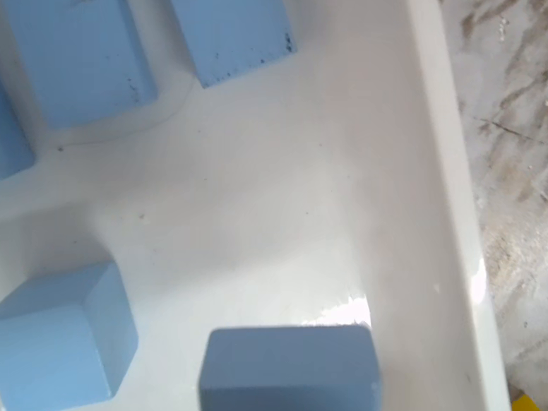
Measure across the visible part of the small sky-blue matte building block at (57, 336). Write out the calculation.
True size ≈ 3.7 cm
Edges: (43, 276), (75, 406)
Apparent size = √((75 - 43)² + (406 - 276)²) = 134 px
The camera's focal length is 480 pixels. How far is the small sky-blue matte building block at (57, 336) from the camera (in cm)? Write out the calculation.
Distance from the camera = focal length × true size / apparent size = 480 × 3.7 / 134 = 13.3 cm
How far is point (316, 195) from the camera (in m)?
0.15
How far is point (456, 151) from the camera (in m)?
0.09
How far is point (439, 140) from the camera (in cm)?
8.7
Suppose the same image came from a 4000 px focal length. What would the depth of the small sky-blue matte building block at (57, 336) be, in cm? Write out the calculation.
Distance from the camera = focal length × true size / apparent size = 4000 × 3.7 / 134 = 110.4 cm
